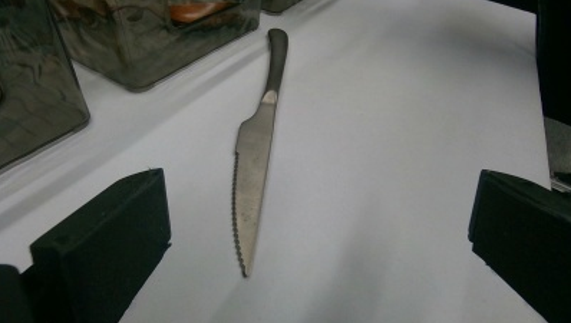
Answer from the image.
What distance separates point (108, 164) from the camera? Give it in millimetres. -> roughly 166 mm
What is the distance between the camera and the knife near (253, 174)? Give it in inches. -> roughly 6.7 in
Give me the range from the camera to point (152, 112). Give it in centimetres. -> roughly 19.7 cm
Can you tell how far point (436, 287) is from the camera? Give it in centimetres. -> roughly 14.3 cm
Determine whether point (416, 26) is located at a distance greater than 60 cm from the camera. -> nope
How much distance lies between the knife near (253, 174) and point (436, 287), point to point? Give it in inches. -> roughly 4.2 in
